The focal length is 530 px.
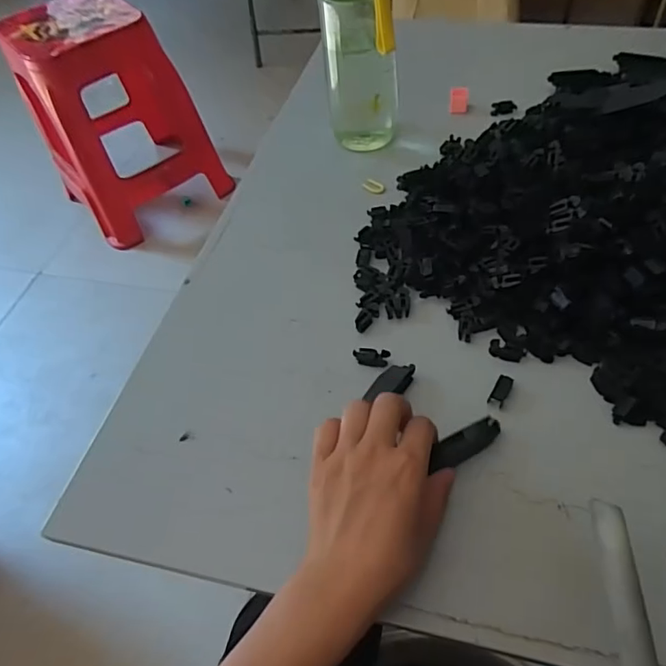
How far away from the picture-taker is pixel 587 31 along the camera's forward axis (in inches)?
28.09

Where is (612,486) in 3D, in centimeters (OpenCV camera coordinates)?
(19.5, 10.7, 34.9)

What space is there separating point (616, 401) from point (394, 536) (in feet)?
0.676

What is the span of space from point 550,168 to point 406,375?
26.0 cm

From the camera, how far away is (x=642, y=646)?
25.3 centimetres

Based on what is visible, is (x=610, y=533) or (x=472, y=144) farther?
(x=472, y=144)

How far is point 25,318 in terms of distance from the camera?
1.392 metres

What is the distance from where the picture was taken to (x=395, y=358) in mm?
430

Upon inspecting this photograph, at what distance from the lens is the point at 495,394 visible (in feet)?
1.291

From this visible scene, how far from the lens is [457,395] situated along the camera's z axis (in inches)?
15.94

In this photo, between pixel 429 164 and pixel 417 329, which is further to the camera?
pixel 429 164

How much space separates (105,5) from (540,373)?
1298 mm

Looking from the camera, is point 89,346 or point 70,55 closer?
point 70,55

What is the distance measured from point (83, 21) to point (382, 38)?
960mm

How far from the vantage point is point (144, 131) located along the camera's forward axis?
170.2 cm

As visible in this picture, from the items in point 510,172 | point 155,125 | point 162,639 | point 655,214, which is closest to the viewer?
point 655,214

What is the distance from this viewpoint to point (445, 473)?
0.350 m

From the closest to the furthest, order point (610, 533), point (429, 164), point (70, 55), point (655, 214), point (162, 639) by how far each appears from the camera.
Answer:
1. point (610, 533)
2. point (655, 214)
3. point (429, 164)
4. point (162, 639)
5. point (70, 55)

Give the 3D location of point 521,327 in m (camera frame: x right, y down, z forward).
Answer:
(0.156, -0.004, 0.423)

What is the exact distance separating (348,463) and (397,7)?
155.8 cm

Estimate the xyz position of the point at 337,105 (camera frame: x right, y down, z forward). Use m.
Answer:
(0.007, -0.244, 0.579)

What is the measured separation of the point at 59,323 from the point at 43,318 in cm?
3.8

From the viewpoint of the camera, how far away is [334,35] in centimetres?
52.3
